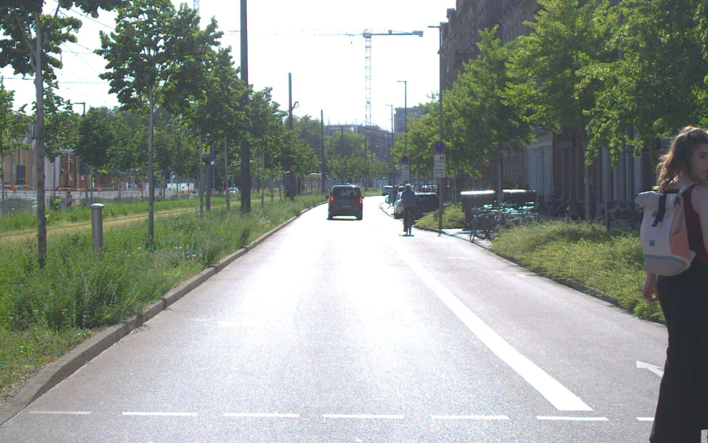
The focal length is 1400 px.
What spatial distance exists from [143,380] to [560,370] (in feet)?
12.1

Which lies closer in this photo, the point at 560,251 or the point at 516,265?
the point at 560,251

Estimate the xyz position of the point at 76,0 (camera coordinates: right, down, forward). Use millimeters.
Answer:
(-3175, -2516, 16028)

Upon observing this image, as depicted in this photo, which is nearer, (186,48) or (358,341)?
(358,341)

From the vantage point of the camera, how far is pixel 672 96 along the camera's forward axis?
1034 inches

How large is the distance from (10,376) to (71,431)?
1.55m

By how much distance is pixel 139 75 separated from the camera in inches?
1051

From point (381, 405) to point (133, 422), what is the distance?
1.88 m

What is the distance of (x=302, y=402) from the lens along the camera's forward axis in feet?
33.6

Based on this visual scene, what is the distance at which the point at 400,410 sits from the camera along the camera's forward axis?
1011 cm

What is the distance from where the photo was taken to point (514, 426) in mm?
9393

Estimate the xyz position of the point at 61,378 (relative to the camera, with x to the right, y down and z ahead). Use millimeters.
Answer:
(-2247, 1195, 10768)

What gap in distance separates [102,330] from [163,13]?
1320cm

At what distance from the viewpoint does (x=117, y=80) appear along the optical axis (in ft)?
87.2

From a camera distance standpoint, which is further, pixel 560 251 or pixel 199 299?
pixel 560 251

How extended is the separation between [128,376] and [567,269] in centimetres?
1526

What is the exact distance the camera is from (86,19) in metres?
16.8

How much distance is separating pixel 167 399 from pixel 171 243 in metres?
16.6

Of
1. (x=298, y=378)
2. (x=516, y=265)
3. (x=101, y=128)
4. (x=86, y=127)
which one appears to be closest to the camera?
(x=298, y=378)

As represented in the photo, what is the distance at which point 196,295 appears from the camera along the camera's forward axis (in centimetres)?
2028

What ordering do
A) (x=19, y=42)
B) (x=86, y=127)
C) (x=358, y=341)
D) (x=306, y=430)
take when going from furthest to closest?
(x=86, y=127)
(x=19, y=42)
(x=358, y=341)
(x=306, y=430)

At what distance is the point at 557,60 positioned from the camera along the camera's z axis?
122 feet

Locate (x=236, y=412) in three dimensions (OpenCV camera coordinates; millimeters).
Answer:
(-820, 1325, 9815)
